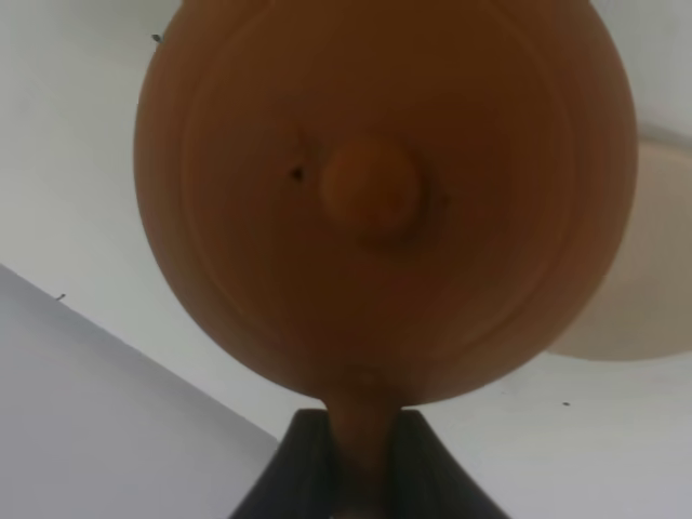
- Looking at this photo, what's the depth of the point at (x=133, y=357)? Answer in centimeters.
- Around 34 cm.
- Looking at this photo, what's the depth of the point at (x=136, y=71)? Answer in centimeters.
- Around 24 cm.
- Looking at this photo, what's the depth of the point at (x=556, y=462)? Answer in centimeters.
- Around 31 cm.
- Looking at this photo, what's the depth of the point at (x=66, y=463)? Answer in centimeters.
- Around 33 cm.
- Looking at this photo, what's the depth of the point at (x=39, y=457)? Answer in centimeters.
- Around 33 cm.
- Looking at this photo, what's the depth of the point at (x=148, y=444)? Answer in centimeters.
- Around 35 cm.
